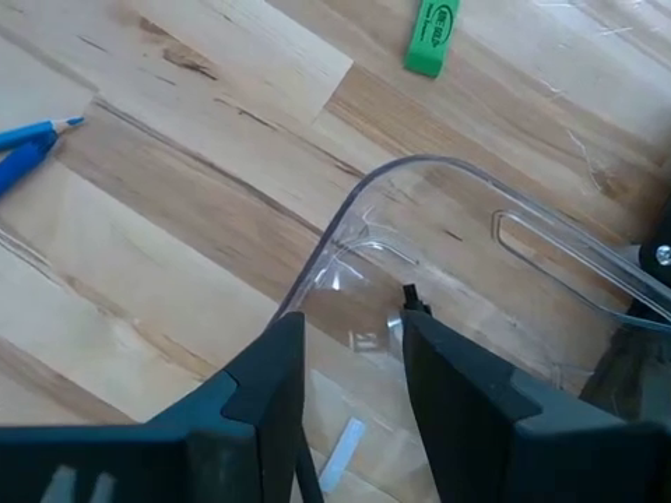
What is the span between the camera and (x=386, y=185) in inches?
9.71

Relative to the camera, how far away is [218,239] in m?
0.233

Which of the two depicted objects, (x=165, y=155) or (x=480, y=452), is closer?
(x=480, y=452)

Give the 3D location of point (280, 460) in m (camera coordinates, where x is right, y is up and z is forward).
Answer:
(-0.009, -0.033, 0.071)

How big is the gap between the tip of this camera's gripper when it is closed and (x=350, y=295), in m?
0.131

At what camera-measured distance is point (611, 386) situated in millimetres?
242

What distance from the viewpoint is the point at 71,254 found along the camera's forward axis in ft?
0.732

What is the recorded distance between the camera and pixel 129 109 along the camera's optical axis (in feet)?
0.759

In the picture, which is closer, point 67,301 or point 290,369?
point 290,369

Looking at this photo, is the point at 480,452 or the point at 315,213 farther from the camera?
the point at 315,213

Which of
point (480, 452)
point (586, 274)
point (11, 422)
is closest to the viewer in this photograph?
point (480, 452)

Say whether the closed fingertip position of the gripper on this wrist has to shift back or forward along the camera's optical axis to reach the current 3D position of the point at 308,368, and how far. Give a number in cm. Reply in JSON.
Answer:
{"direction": "forward", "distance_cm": 12.5}

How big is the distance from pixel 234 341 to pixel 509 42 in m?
0.226

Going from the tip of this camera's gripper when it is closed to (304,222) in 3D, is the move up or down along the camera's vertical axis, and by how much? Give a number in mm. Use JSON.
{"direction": "up", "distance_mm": 34}

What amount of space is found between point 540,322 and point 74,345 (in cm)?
24.5

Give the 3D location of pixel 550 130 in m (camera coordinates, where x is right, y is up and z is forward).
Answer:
(0.121, 0.068, 0.261)

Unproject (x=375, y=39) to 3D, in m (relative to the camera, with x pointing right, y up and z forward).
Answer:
(0.022, 0.117, 0.251)

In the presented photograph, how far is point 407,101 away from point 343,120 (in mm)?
38

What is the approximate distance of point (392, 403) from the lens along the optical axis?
0.239 meters

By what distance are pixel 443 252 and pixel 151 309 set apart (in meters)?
0.156

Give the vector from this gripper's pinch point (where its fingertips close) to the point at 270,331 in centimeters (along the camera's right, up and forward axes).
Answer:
(-1.9, 0.3, -2.0)

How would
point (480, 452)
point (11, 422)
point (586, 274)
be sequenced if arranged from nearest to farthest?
1. point (480, 452)
2. point (11, 422)
3. point (586, 274)

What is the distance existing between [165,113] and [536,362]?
0.239 meters

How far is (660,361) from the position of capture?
0.231 m

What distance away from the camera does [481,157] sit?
0.835 ft

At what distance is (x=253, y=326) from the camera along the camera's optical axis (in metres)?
0.233

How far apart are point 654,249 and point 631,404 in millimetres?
79
